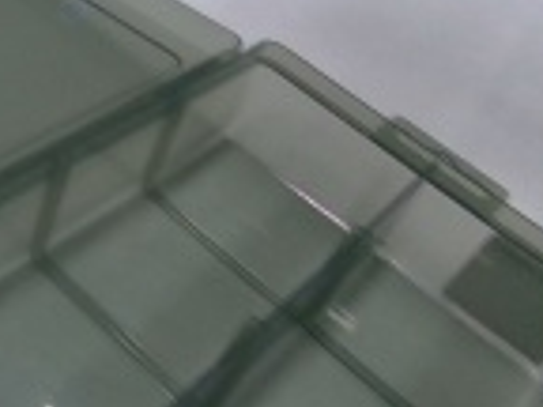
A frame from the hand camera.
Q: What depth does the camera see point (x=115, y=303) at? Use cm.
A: 22.6 cm.
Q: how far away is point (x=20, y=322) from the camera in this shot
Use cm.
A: 20.8 cm.
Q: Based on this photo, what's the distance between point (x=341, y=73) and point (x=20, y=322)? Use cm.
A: 19.2 cm.
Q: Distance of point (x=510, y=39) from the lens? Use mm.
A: 432 mm.
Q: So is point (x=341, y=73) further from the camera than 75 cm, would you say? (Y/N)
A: N.
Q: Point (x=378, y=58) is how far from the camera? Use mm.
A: 373 mm.
